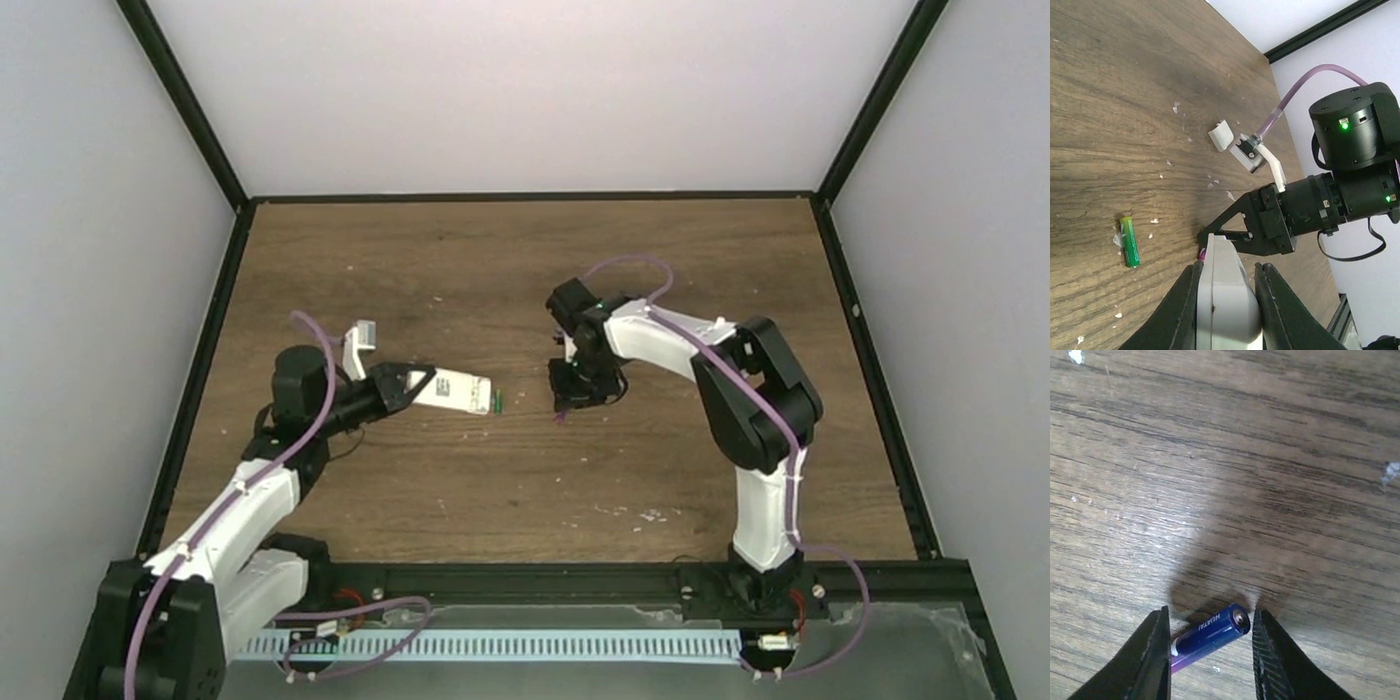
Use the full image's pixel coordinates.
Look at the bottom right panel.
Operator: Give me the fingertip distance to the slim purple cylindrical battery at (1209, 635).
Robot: Approx. 0.6 cm
